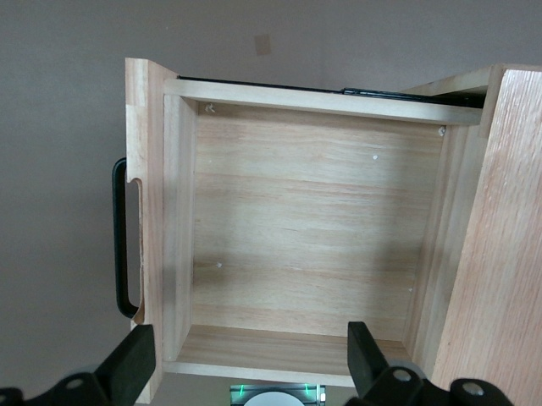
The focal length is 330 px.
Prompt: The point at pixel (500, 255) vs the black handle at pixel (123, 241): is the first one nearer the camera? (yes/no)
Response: Yes.

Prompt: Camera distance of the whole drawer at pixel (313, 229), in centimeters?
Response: 37.1cm.

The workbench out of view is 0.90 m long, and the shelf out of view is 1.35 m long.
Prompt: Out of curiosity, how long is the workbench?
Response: The workbench is 0.90 m long.

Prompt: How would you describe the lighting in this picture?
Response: The lighting is soft and fairly dim, with gentle shadows inside the drawer.

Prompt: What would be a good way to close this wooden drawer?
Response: Push its front gently inward.

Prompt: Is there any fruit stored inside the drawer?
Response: No, there isn't.

